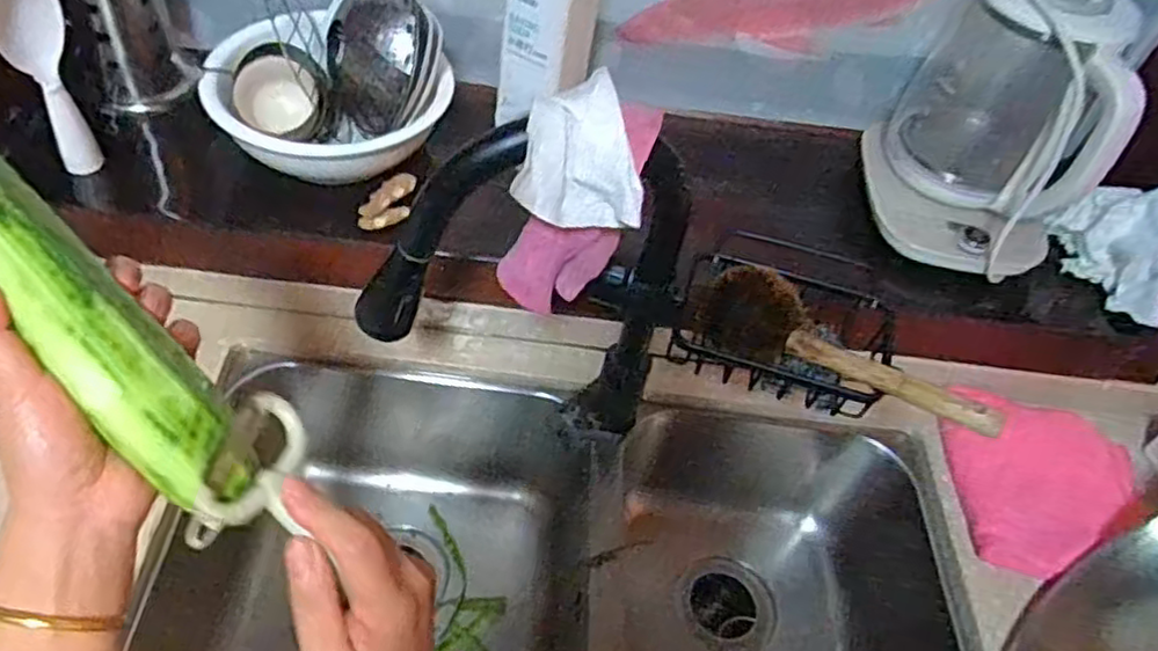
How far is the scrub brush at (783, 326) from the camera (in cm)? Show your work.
Edges: (693, 320), (1002, 419)
True size across the line of sight ≈ 25.4 cm
Size in pixels = √((1002 - 693)² + (419 - 320)²) = 324 px
Focal length ≈ 770 px
Distance from the camera = focal length · true size / size in pixels = 770 · 25.4 / 324 = 60.4 cm
